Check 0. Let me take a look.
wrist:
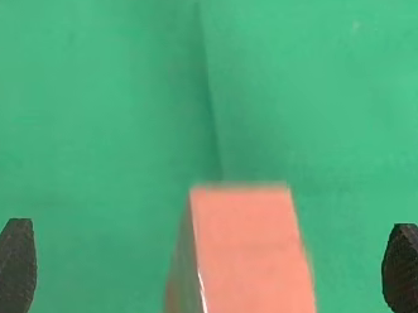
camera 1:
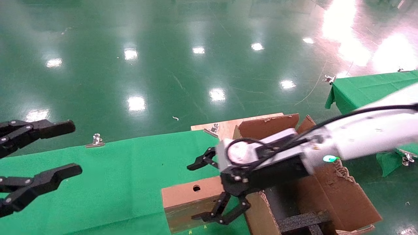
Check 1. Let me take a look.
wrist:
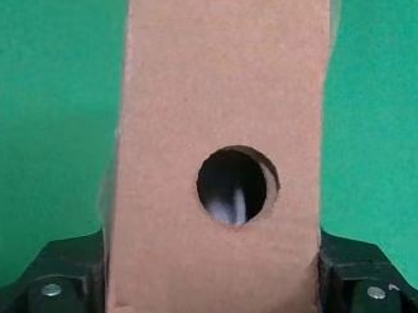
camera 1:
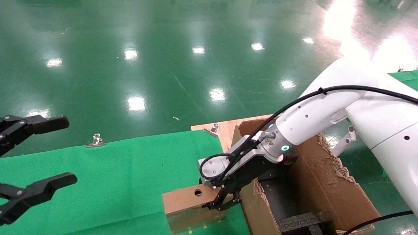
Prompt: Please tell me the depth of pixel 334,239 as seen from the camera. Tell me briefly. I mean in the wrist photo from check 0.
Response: Close to 21.0 inches.

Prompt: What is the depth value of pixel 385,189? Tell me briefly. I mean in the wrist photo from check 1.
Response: Estimated at 15.8 inches.

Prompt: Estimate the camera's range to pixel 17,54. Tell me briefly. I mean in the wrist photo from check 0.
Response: Maybe 25.4 inches.

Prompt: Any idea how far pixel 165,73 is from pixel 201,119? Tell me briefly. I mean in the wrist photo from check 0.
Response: I get 2.9 inches.

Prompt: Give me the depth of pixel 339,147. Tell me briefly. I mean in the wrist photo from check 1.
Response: 15.9 inches, roughly.

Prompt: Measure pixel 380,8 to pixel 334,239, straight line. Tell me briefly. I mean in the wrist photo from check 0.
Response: About 13.0 inches apart.

